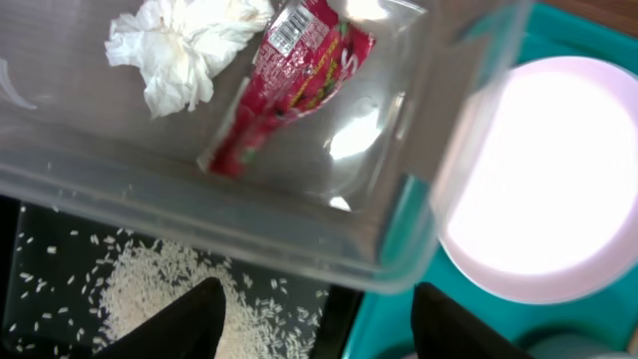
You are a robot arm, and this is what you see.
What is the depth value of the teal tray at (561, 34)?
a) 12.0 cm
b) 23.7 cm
b) 23.7 cm
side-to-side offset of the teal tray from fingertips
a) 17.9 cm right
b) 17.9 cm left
a) 17.9 cm right
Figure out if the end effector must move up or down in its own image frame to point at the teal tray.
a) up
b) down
a) up
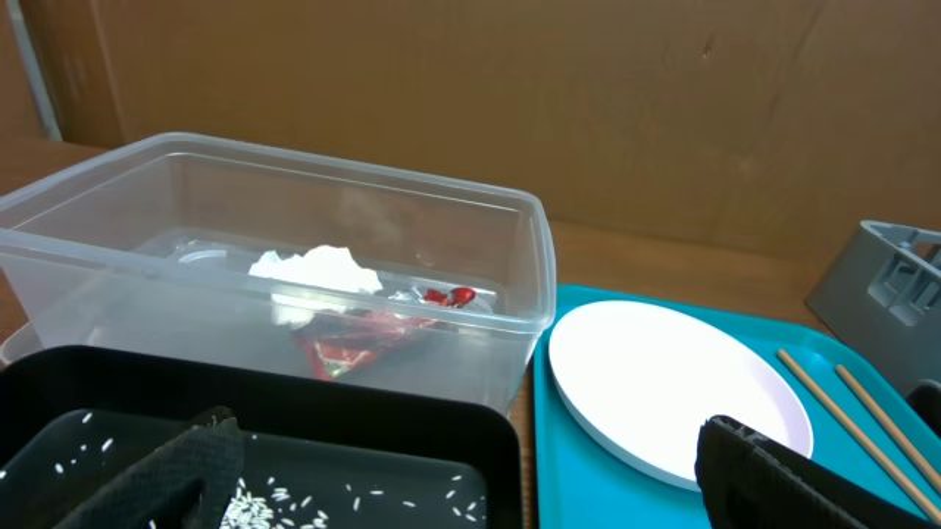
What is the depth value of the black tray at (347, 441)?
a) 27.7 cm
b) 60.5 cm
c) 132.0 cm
a) 27.7 cm
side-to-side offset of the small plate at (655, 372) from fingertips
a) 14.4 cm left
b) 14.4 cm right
b) 14.4 cm right
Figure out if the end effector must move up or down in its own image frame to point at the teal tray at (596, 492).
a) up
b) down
b) down
